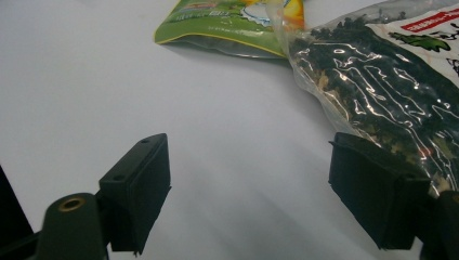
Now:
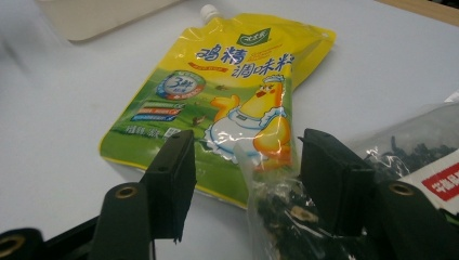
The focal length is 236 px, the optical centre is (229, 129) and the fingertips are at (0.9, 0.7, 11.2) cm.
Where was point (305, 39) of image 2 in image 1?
out of view
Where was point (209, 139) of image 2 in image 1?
[244, 13]
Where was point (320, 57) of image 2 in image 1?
out of view
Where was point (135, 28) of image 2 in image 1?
out of view
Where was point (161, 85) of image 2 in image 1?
out of view
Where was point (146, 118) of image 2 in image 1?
[191, 10]
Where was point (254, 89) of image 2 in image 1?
out of view
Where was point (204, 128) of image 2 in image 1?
[238, 9]
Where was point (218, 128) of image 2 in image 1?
[249, 8]
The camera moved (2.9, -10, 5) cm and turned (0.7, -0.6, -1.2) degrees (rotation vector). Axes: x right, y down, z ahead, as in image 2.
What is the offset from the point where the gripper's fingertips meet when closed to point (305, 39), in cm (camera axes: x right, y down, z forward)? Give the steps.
Match in image 1: out of view, so can't triangulate
Estimated depth ≈ 20.4 cm
Right of the camera ≈ 6.7 cm
Down from the camera ≈ -7.9 cm
Offset = (right, down, depth) - fingertips = (6.7, -7.9, 20.4) - (0.9, 0.7, 11.2) = (5.8, -8.6, 9.2) cm
Would the fingertips close on that exact spot? no
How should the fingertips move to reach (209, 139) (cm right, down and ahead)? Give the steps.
Match in image 1: (244, 13)
Lens distortion: small
Corrected for the turn = (244, 13) rotated by (-0.7, 0.6, 1.2) degrees = (249, 17)
Disparity in y = 17 - 139 = -122 px
Pixels from centre = 17 - 129 = -112 px
Depth = (focal length · move down - pixels from centre · move ahead) / disparity = (236 · (-10) - (-112) · 5) / (-122) = (-2360 - (-560)) / (-122) = -1800 / (-122) = 14.8 cm
Right of the camera = (x - centre x) · depth / focal length = (209 - 229) · 14.8 / 236 = -1.3 cm
Down from the camera = (y - centre y) · depth / focal length = (139 - 129) · 14.8 / 236 = 0.6 cm
Offset = (right, down, depth) - fingertips = (-1.3, 0.6, 14.8) - (0.9, 0.7, 11.2) = (-2.2, -0.1, 3.6) cm
Would the fingertips close on that exact spot? no
